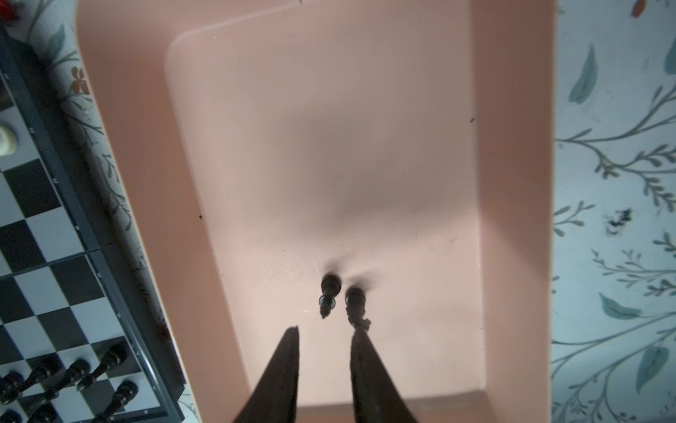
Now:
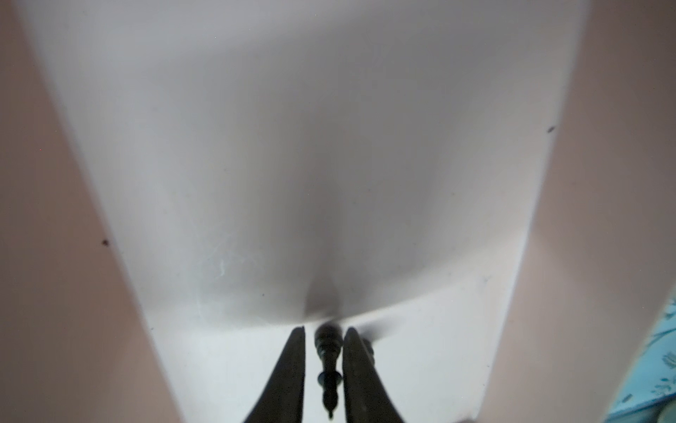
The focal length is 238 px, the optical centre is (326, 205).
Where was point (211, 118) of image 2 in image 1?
[251, 143]
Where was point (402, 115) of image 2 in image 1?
[358, 126]
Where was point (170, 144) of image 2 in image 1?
[232, 159]
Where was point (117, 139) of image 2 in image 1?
[208, 159]
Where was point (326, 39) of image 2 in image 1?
[307, 93]
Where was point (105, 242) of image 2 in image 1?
[200, 216]
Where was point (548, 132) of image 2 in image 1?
[470, 122]
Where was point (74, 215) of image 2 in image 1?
[189, 198]
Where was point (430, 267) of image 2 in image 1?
[400, 229]
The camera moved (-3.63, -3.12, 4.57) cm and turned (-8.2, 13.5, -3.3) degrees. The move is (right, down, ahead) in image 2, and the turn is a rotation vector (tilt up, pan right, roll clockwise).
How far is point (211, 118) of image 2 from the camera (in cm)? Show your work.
In image 1: (251, 143)
Lens distortion: small
Without the rotation = (251, 143) rotated by (8.2, -13.5, 3.3) degrees = (182, 88)
Shift in y = 88 - 118 = -30 px
Pixels from centre = 88 - 205 = -117 px
Depth = (focal length * move down - pixels from centre * move ahead) / shift = (238 * (-3.12) - (-117) * 4.57) / (-30) = (-742.56 - (-534.69)) / (-30) = -207.87 / (-30) = 6.9 cm
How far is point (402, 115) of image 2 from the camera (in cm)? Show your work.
In image 1: (358, 126)
Lens distortion: small
Without the rotation = (358, 126) rotated by (8.2, -13.5, 3.3) degrees = (308, 87)
Shift in x = 308 - 402 = -94 px
Pixels from centre = 308 - 326 = -18 px
Depth = (focal length * move right - pixels from centre * move ahead) / shift = (238 * (-3.63) - (-18) * 4.57) / (-94) = (-863.94 - (-82.26)) / (-94) = -781.68 / (-94) = 8.3 cm
